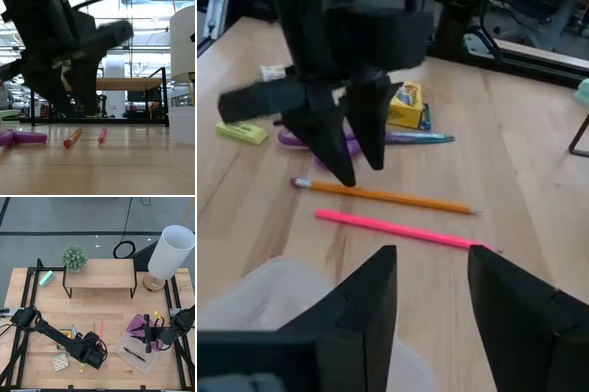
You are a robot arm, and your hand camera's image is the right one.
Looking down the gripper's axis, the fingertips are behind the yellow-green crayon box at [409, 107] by 0.341 m.
